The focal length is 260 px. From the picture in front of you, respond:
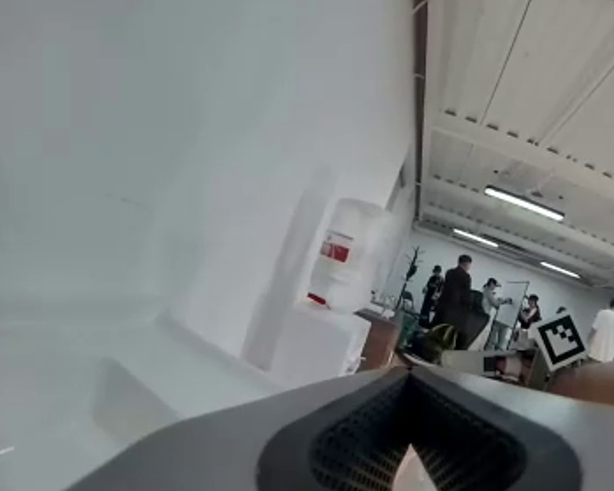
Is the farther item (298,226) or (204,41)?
(298,226)

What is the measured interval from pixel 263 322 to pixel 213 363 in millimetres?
677

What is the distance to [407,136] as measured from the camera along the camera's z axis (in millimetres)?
2606

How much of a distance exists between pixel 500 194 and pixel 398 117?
79.70 inches

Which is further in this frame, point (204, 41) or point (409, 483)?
point (409, 483)

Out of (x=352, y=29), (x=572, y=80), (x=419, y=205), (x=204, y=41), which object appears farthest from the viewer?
(x=419, y=205)

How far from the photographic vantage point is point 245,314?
1.115m

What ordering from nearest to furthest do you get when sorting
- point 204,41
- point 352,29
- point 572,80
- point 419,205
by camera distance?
point 204,41, point 352,29, point 572,80, point 419,205

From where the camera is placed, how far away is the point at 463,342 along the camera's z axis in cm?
213.3

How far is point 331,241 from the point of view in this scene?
3.485ft

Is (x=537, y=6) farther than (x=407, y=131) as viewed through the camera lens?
No

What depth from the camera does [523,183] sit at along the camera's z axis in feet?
9.393

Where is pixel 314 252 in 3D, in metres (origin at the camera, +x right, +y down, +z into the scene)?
(0.038, 0.040, 1.554)

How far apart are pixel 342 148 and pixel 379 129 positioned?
0.571 metres

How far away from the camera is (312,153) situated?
1.149 meters

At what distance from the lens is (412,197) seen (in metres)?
4.669

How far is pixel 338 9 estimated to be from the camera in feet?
2.725

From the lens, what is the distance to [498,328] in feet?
13.053

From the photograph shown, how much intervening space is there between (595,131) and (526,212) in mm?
2651

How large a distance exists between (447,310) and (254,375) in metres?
2.472

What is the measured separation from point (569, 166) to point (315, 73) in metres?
2.837

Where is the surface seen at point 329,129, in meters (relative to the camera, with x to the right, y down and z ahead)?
(0.083, -0.535, 1.189)

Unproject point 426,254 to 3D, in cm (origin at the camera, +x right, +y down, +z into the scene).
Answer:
(251.4, 20.0, 527.0)
